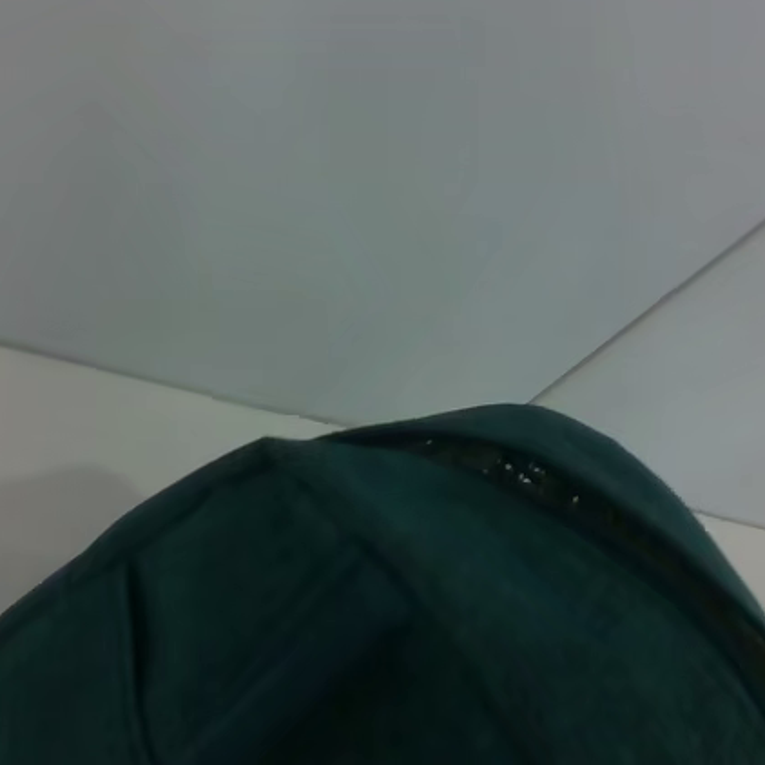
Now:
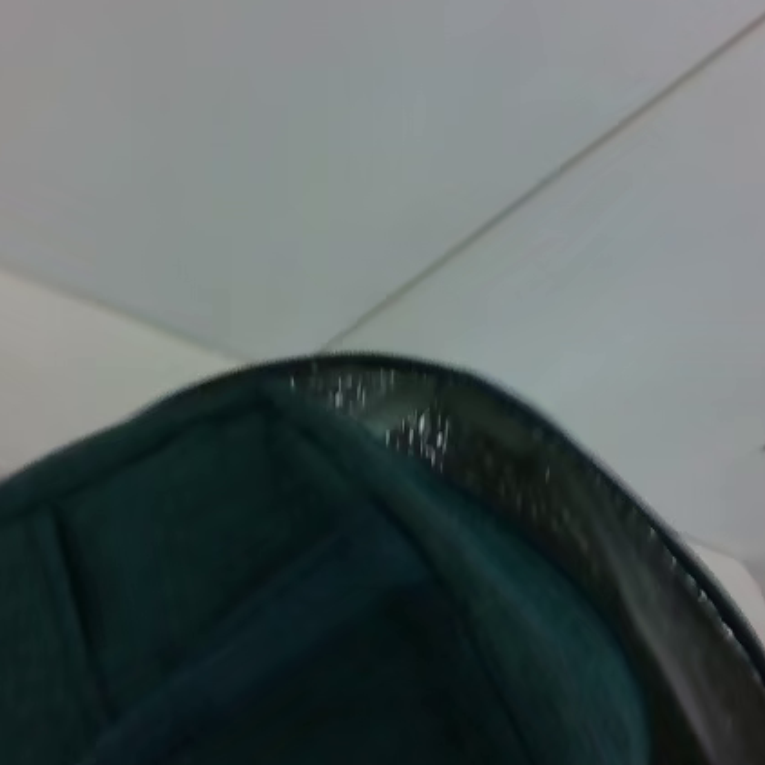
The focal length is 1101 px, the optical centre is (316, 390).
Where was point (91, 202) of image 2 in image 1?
[246, 331]
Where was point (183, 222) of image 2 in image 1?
[336, 338]
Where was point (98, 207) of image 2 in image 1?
[253, 334]
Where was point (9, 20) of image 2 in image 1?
[154, 194]
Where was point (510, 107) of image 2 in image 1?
[664, 204]
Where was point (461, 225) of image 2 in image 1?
[623, 312]
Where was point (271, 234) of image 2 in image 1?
[424, 340]
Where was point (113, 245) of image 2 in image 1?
[271, 364]
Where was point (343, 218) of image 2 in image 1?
[497, 318]
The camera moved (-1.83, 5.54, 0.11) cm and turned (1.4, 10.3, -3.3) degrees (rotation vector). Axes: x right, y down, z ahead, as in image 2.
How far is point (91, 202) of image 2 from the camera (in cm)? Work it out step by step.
Match in image 1: (246, 331)
Lens distortion: small
Corrected for the turn = (246, 331) rotated by (-1.4, -10.3, 3.3) degrees = (46, 347)
Parallax in y = 347 - 202 = 145 px
Pixels from centre = 347 - 390 = -43 px
Depth = (focal length * move down - pixels from centre * move ahead) / parallax = (1101 * 5.54 - (-43) * 0.11) / 145 = (6099.54 - (-4.73)) / 145 = 6104.27 / 145 = 42.1 cm
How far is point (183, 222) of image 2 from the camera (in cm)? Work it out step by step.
Match in image 1: (336, 338)
Lens distortion: small
Corrected for the turn = (336, 338) rotated by (-1.4, -10.3, 3.3) degrees = (139, 360)
Parallax in y = 360 - 222 = 138 px
Pixels from centre = 360 - 390 = -30 px
Depth = (focal length * move down - pixels from centre * move ahead) / parallax = (1101 * 5.54 - (-30) * 0.11) / 138 = (6099.54 - (-3.3)) / 138 = 6102.84 / 138 = 44.2 cm
